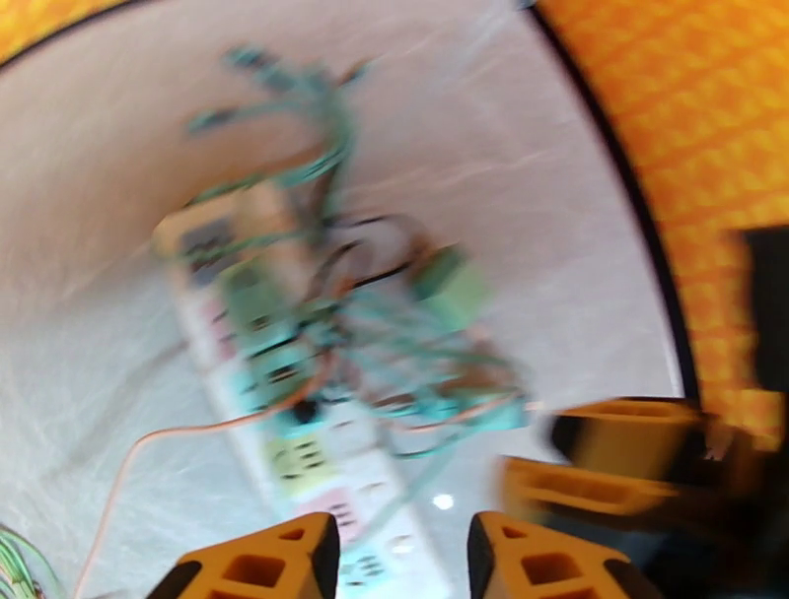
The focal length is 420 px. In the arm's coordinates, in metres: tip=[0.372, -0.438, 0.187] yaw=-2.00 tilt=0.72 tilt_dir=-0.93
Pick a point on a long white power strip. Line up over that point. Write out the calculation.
Long white power strip: at (332, 469)
Spot straight below the gripper: (300, 438)
Error right in the image ≈ 0.018 m
Error up in the image ≈ -0.018 m
Image right, in the arm's axes = (cos(yaw), sin(yaw)) = (cos(-2.00), sin(-2.00)) = (-0.416, -0.909)
Image up, in the arm's axes = (-sin(yaw), cos(yaw)) = (0.909, -0.416)
Move = error right × image right + error up × image up = 0.018 × (-0.416, -0.909) + (-0.018) × (0.909, -0.416) = (-0.024, -0.009) m
New position = tip + move = (0.372, -0.438) + (-0.024, -0.009) = (0.348, -0.447) m
Length of the move = √((-0.024)² + (-0.009)²) = 0.026 m
Lined up already (within 0.02 m)? 0.026 ≥ 0.02, so no
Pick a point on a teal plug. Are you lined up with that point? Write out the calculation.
Teal plug: at (448, 286)
Spot straight below the gripper: (300, 438)
Error right in the image ≈ 0.094 m
Error up in the image ≈ 0.093 m
Image right, in the arm's axes = (cos(yaw), sin(yaw)) = (cos(-2.00), sin(-2.00)) = (-0.416, -0.909)
Image up, in the arm's axes = (-sin(yaw), cos(yaw)) = (0.909, -0.416)
Move = error right × image right + error up × image up = 0.094 × (-0.416, -0.909) + 0.093 × (0.909, -0.416) = (0.045, -0.124) m
New position = tip + move = (0.372, -0.438) + (0.045, -0.124) = (0.417, -0.562) m
Length of the move = √(0.045² + (-0.124)²) = 0.132 m
Lined up (within 0.02 m)? 0.132 ≥ 0.02, so no
